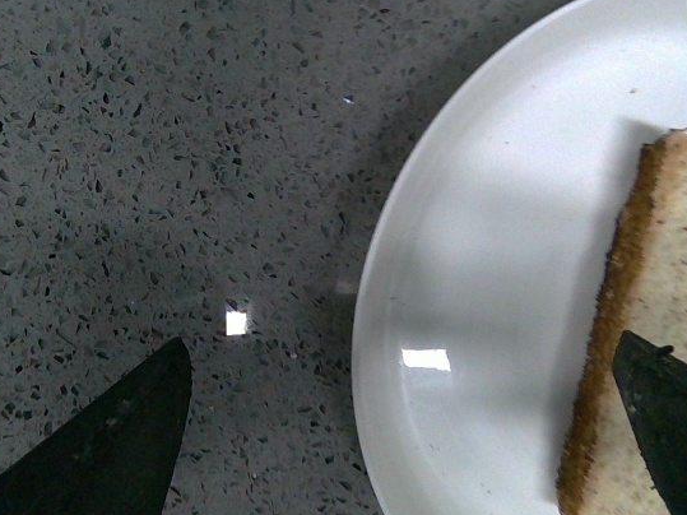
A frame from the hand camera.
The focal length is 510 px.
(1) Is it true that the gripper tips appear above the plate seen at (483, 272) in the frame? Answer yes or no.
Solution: No.
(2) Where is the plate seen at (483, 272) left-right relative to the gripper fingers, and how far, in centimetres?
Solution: My estimate is 2.5 centimetres right.
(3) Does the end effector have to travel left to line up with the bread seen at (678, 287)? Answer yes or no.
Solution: No
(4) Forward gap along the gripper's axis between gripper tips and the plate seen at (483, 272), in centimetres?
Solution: About 3.4 centimetres, forward only.
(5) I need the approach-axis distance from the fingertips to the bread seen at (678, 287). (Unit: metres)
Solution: About 0.026 metres along the axis.
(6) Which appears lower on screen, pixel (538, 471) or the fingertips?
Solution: In the photo, pixel (538, 471) appears lower than the fingertips.
